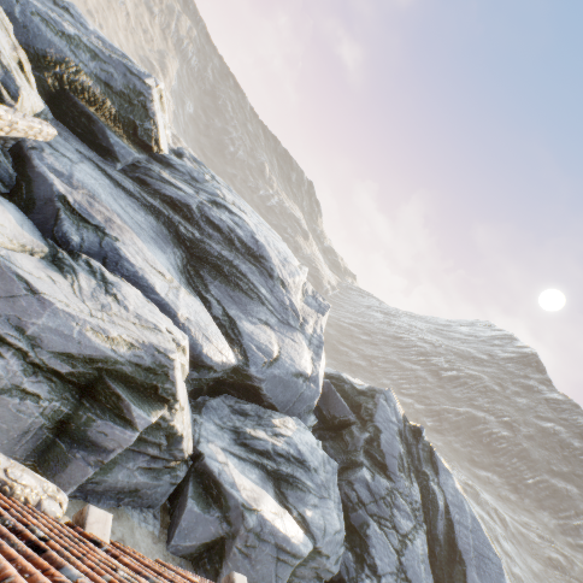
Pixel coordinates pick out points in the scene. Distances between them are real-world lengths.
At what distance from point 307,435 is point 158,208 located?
11.2 metres

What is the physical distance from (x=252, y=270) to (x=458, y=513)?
15.9m

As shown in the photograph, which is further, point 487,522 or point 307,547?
point 487,522

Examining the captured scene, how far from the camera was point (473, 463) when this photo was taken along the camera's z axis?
2841 inches

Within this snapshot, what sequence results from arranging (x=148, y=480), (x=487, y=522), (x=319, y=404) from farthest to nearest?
(x=487, y=522) → (x=319, y=404) → (x=148, y=480)

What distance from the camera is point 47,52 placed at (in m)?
14.7

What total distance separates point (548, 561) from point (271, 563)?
6449cm

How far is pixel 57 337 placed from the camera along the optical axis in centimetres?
715

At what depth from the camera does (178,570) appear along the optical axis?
5.16 m

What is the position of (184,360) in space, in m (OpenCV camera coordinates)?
(-2.99, 1.97, 10.98)

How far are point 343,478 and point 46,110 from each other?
19023 mm

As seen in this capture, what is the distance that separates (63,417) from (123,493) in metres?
3.21

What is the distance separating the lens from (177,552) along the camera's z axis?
1002cm

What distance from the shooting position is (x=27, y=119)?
12110mm

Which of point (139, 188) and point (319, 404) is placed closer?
point (139, 188)

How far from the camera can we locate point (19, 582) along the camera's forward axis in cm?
157

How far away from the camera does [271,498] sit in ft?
39.4

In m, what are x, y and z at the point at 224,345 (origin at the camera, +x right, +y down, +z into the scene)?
(-2.31, 1.89, 13.54)

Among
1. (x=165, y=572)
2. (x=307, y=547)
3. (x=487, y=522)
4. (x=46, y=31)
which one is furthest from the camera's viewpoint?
(x=487, y=522)

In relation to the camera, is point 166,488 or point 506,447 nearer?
point 166,488

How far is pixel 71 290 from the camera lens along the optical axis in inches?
335

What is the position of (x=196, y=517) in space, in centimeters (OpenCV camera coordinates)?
(-249, 599, 1020)

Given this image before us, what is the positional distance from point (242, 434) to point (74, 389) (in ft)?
22.7
